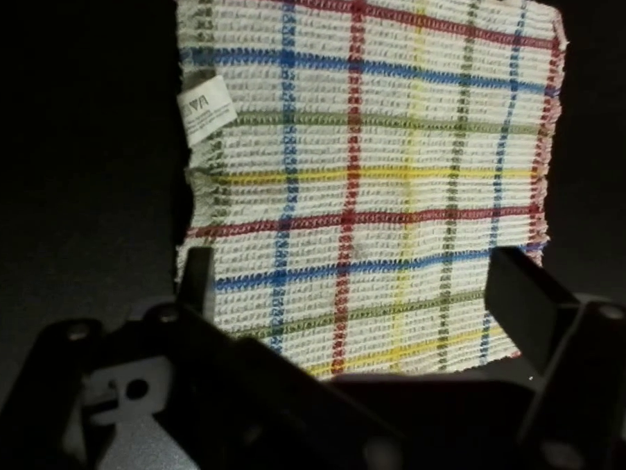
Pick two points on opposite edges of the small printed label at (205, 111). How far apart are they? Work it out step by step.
Physical size ≈ 2.2 cm
Edges: (192, 87), (216, 131)
Size in pixels = sqrt((216 - 192)^2 + (131 - 87)^2) = 50 px
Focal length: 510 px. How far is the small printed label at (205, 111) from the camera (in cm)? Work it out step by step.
Distance from the camera = focal length * physical size / size in pixels = 510 * 2.2 / 50 = 22.4 cm
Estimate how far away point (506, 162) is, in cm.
33.9
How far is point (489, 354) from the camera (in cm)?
35.9
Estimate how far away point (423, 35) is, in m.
0.292
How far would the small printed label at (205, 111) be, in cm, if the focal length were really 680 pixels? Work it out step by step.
Distance from the camera = focal length * physical size / size in pixels = 680 * 2.2 / 50 = 29.9 cm
